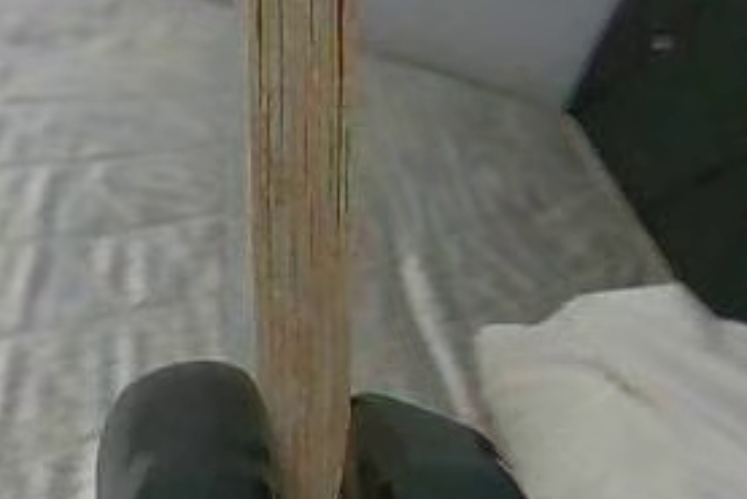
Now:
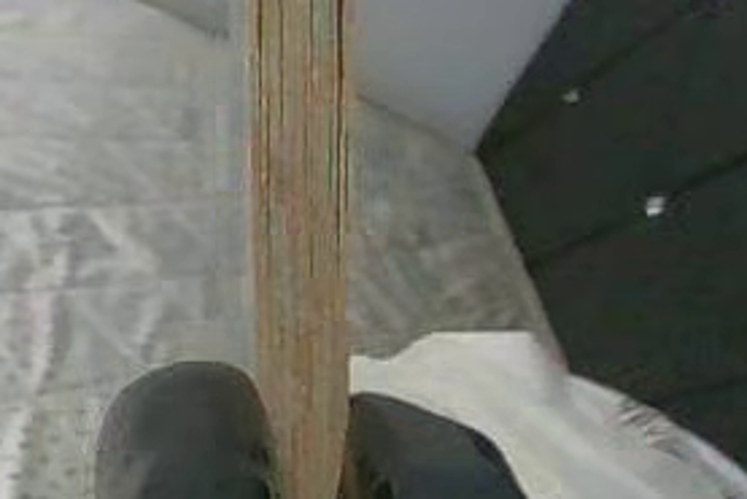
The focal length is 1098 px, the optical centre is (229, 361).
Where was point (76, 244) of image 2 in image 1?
[222, 250]
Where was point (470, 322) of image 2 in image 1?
[596, 279]
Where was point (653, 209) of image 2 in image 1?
out of view
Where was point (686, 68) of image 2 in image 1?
out of view
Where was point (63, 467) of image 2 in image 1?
hidden
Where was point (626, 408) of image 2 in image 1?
out of view
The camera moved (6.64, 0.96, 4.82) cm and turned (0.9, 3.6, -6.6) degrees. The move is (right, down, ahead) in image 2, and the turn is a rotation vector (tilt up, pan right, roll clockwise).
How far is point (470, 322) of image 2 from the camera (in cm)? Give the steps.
Match in image 1: (596, 279)
Lens distortion: small
With the camera's turn undone = (596, 279) rotated by (-0.9, -3.6, 6.6) degrees = (526, 336)
Disparity in x = 526 - 470 = 56 px
Pixels from centre = 526 - 229 = 297 px
Depth = (focal length * move right - pixels from centre * move ahead) / disparity = (1098 * 6.64 - 297 * 4.82) / 56 = (7290.72 - 1431.54) / 56 = 5859.18 / 56 = 104.6 cm
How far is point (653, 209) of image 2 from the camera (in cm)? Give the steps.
Match in image 1: out of view, so can't triangulate
Depth: about 101.8 cm
